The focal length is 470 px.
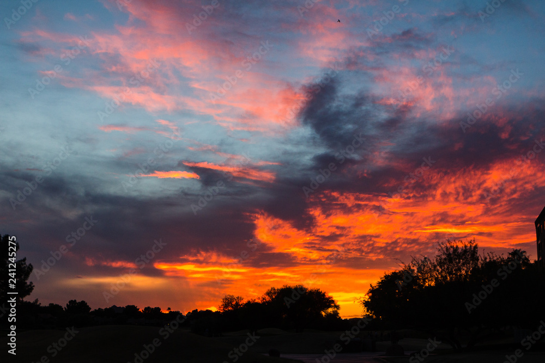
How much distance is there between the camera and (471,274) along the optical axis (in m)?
44.0

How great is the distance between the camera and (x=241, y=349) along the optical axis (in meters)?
33.4

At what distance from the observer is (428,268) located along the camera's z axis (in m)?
45.3

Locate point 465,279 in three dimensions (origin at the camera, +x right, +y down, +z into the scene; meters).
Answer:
(17.96, 9.12, 43.34)

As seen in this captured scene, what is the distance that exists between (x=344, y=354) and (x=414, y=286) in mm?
14374

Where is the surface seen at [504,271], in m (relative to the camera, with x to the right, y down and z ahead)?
(20.72, 8.07, 41.56)

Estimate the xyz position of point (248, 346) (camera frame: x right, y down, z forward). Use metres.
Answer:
(-3.14, 21.39, 60.38)

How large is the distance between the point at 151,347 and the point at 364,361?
19.3 m

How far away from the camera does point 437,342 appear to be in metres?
67.9

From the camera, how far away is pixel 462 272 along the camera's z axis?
4456cm

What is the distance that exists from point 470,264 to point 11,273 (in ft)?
177

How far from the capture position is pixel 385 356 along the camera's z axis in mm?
45969

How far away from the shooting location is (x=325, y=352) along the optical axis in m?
56.8

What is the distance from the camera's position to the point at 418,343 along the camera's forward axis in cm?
6862

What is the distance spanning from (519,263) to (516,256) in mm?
13332

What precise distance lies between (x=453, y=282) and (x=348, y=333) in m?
36.2

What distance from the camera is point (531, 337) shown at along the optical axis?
138ft
